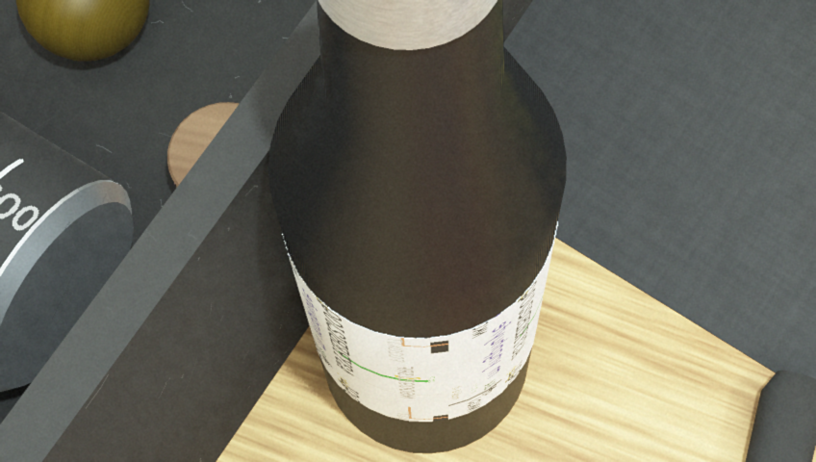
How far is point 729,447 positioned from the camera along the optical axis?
40.5cm

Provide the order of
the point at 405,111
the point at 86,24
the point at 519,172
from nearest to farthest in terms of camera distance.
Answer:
the point at 405,111
the point at 519,172
the point at 86,24

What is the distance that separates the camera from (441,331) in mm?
296

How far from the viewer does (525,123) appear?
0.262 meters

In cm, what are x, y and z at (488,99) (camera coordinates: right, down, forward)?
(1.4, -2.2, 24.1)

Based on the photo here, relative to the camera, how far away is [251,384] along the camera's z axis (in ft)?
1.302

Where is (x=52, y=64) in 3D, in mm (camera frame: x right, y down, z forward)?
(-111, -52, 449)

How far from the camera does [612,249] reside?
1.398 feet

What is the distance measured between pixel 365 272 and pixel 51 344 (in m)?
0.154

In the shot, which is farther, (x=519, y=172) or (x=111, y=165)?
(x=111, y=165)

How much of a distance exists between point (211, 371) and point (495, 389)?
7.1 cm

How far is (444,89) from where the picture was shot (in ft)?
0.741

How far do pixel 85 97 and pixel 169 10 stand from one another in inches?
1.54

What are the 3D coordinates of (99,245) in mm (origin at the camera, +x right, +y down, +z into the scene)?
(-84, 4, 389)

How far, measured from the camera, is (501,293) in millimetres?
287

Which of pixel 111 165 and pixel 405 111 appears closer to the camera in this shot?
pixel 405 111

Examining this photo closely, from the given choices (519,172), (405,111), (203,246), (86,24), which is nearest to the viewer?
(405,111)

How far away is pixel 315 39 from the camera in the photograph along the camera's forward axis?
0.318 metres

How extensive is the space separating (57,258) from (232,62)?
105mm

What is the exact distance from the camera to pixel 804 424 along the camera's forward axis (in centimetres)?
39.2

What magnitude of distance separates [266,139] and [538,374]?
0.139 meters

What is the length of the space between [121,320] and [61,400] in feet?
0.066
